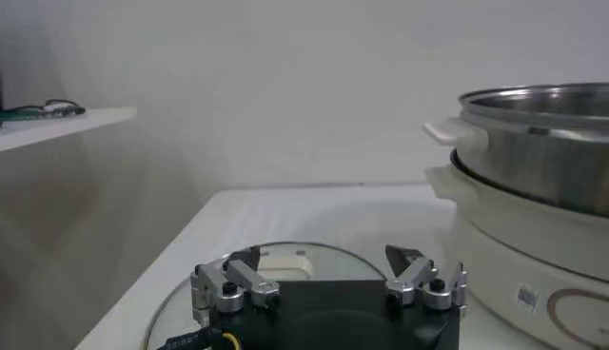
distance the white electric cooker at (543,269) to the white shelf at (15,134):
58.8 cm
